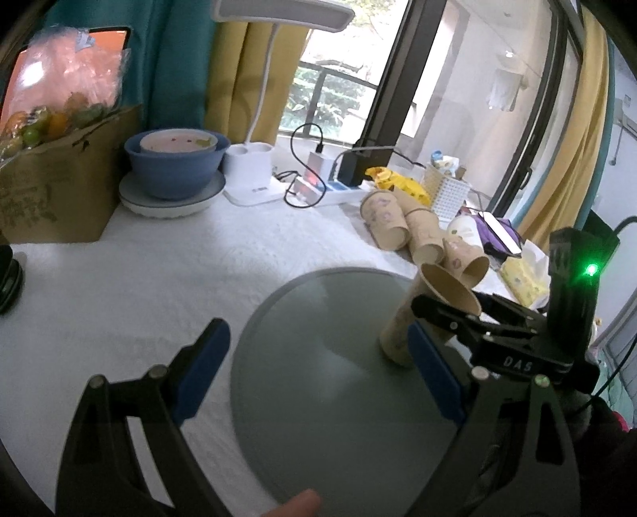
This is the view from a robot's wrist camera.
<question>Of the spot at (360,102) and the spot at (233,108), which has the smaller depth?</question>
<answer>spot at (233,108)</answer>
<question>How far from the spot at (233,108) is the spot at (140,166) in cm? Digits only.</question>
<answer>18.1</answer>
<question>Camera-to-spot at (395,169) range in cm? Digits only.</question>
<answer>59.4</answer>
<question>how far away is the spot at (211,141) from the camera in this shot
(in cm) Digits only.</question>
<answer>32.2</answer>
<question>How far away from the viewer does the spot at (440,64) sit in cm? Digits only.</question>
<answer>144.5</answer>
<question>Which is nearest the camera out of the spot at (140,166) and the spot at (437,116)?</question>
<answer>spot at (140,166)</answer>
